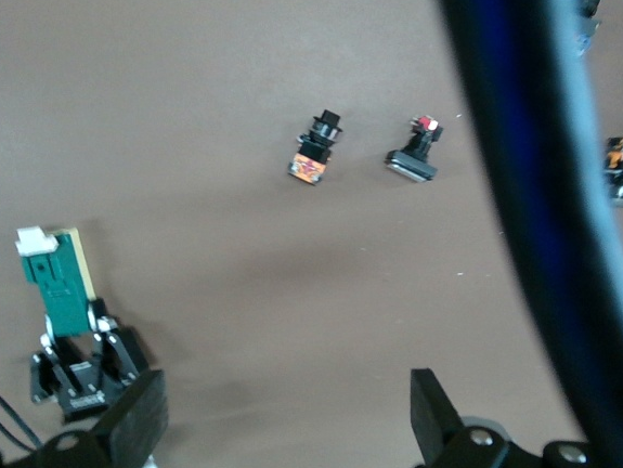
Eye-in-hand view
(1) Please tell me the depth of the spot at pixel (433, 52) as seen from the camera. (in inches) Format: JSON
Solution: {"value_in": 17.4}
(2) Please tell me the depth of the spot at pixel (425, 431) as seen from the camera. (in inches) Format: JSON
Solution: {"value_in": 5.2}
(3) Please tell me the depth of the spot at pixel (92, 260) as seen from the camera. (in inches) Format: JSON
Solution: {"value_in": 19.6}
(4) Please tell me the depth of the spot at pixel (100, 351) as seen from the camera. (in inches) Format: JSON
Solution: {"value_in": 19.7}
